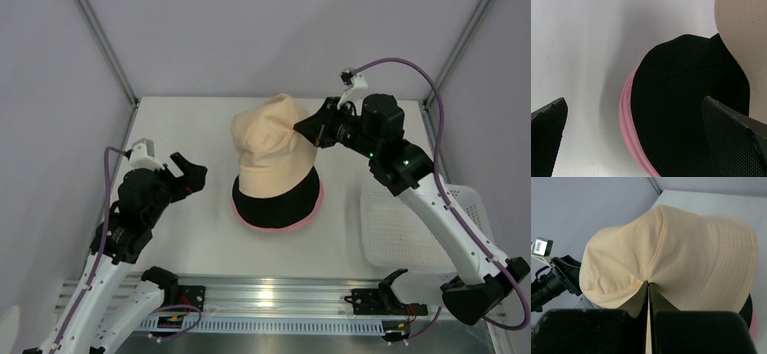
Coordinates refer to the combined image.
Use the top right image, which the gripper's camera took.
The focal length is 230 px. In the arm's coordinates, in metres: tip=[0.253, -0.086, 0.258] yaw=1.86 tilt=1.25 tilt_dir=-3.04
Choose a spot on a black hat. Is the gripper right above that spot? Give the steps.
Black hat: pixel (687, 107)
Where the gripper would land: (563, 128)
Gap right in the image ≈ 0.109 m
Gap up in the image ≈ 0.017 m
Image right, in the arm's axes = (cos(yaw), sin(yaw)) = (cos(1.86), sin(1.86)) = (-0.285, 0.958)
Image up, in the arm's axes = (-sin(yaw), cos(yaw)) = (-0.958, -0.285)
Move = gap right × image right + gap up × image up = 0.109 × (-0.285, 0.958) + 0.017 × (-0.958, -0.285) = (-0.047, 0.100) m
Target = tip + move = (0.253, -0.086) + (-0.047, 0.100) = (0.206, 0.014) m
Length of the move = √((-0.047)² + 0.100²) = 0.110 m
Lined up (within 0.02 m)? 0.110 ≥ 0.02, so no
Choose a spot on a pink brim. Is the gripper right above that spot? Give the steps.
Pink brim: pixel (630, 128)
Where the gripper would land: (563, 128)
Gap right in the image ≈ 0.075 m
Gap up in the image ≈ -0.004 m
Image right, in the arm's axes = (cos(yaw), sin(yaw)) = (cos(1.86), sin(1.86)) = (-0.285, 0.958)
Image up, in the arm's axes = (-sin(yaw), cos(yaw)) = (-0.958, -0.285)
Move = gap right × image right + gap up × image up = 0.075 × (-0.285, 0.958) + (-0.004) × (-0.958, -0.285) = (-0.018, 0.073) m
Target = tip + move = (0.253, -0.086) + (-0.018, 0.073) = (0.235, -0.013) m
Length of the move = √((-0.018)² + 0.073²) = 0.075 m
Lined up (within 0.02 m)? 0.075 ≥ 0.02, so no
